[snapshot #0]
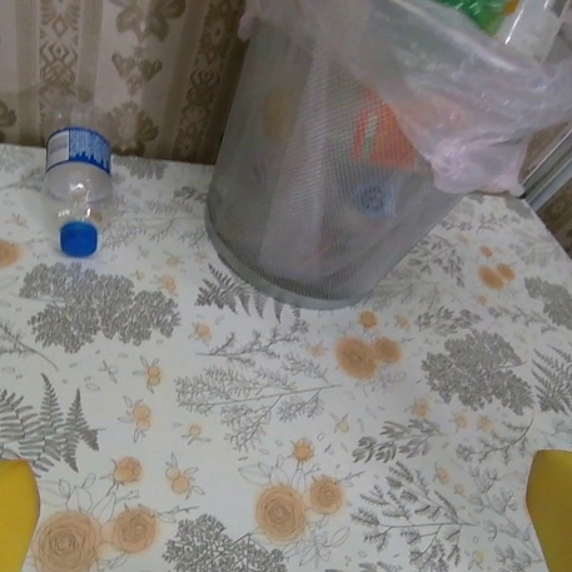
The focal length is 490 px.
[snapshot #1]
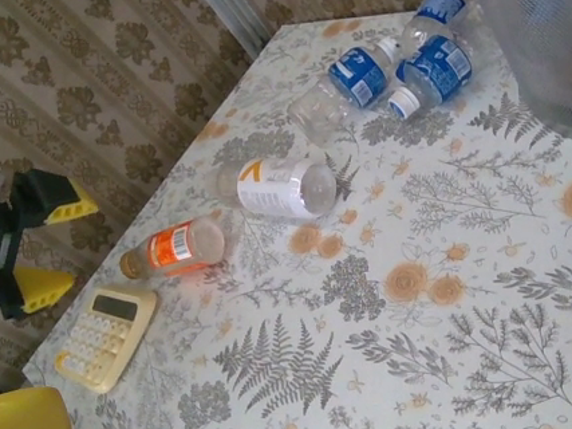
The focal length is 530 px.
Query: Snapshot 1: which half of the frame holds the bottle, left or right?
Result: Left
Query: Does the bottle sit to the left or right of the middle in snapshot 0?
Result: Left
